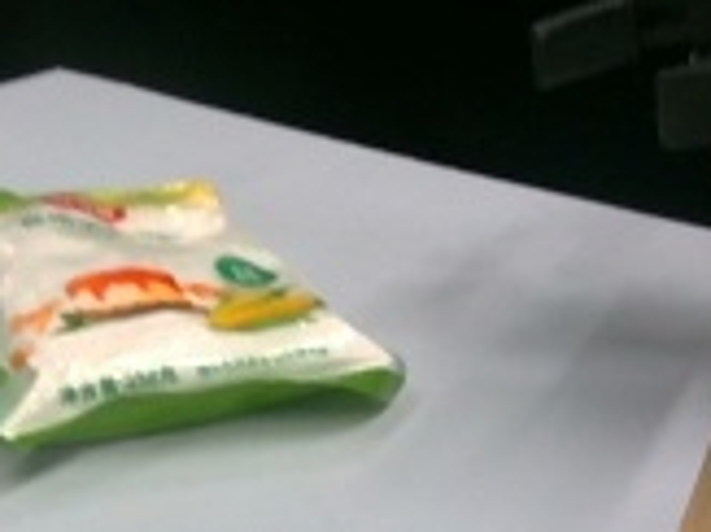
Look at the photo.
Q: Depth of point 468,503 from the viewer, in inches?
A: ~11.7 in
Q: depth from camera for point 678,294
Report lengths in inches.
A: ~18.6 in
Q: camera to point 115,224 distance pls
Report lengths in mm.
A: ~405 mm
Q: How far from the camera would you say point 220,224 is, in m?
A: ~0.434 m
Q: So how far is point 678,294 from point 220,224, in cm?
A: ~21.9 cm
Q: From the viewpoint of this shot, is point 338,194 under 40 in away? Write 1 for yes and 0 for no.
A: 1
